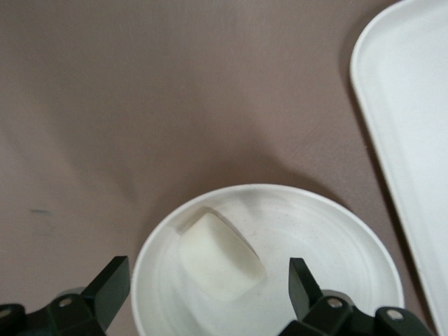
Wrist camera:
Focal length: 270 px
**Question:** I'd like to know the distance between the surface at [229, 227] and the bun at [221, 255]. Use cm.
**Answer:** 2.2 centimetres.

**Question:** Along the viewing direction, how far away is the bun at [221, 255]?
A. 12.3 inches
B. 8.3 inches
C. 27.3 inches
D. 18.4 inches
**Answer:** B

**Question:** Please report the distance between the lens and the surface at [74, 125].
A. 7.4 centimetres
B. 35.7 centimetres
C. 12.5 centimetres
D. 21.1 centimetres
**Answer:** D

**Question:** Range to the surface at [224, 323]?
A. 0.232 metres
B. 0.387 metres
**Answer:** A

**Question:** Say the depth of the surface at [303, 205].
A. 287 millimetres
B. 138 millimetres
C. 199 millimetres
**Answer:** C

